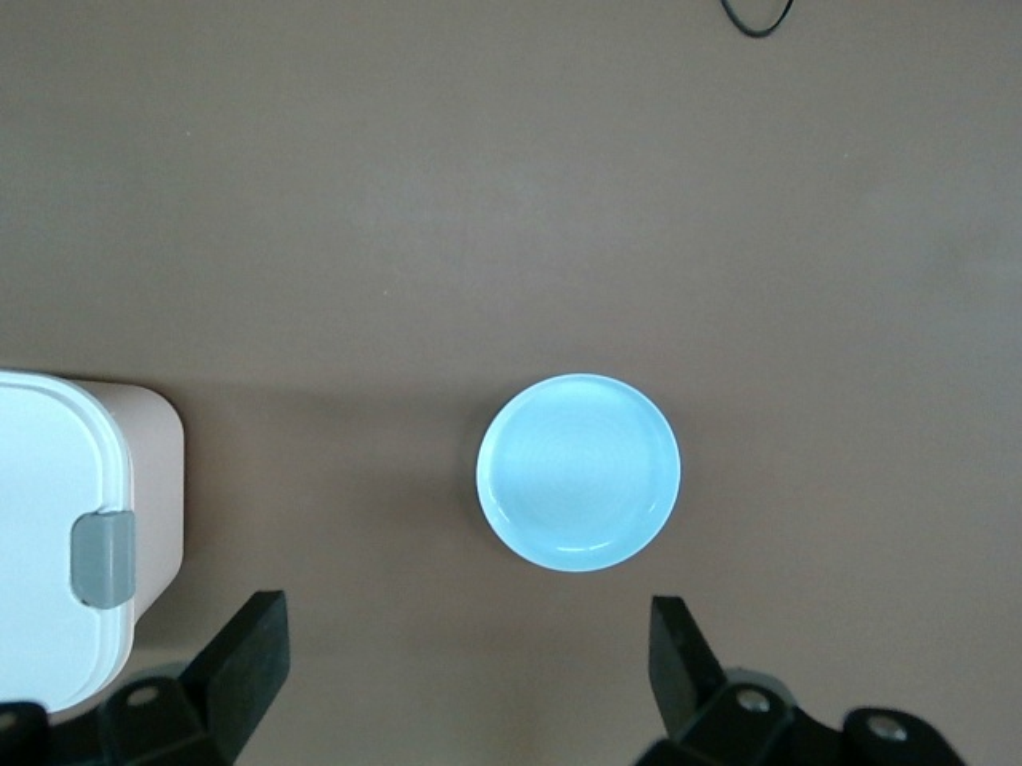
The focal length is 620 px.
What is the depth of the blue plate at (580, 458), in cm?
56.7
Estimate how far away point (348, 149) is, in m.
0.532
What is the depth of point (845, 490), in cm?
59.2
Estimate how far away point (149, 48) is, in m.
0.516
